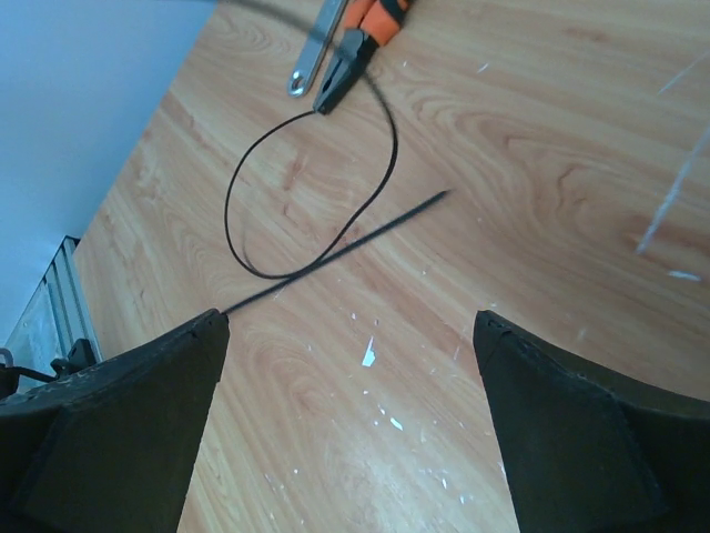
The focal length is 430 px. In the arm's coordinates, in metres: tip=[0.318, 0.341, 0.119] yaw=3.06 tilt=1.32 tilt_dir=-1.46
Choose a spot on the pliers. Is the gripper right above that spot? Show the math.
Pliers: at (373, 21)
Where the gripper would land: (455, 361)
Offset right in the image ≈ -0.028 m
Offset up in the image ≈ 0.246 m
Image right, in the arm's axes = (cos(yaw), sin(yaw)) = (cos(3.06), sin(3.06)) = (-0.997, 0.082)
Image up, in the arm's axes = (-sin(yaw), cos(yaw)) = (-0.082, -0.997)
Move = offset right × image right + offset up × image up = -0.028 × (-0.997, 0.082) + 0.246 × (-0.082, -0.997) = (0.008, -0.248) m
Goal = tip + move = (0.318, 0.341) + (0.008, -0.248) = (0.326, 0.093) m
Distance to move = √(0.008² + (-0.248)²) = 0.248 m
Lined up (within 0.02 m)? 0.248 ≥ 0.02, so no
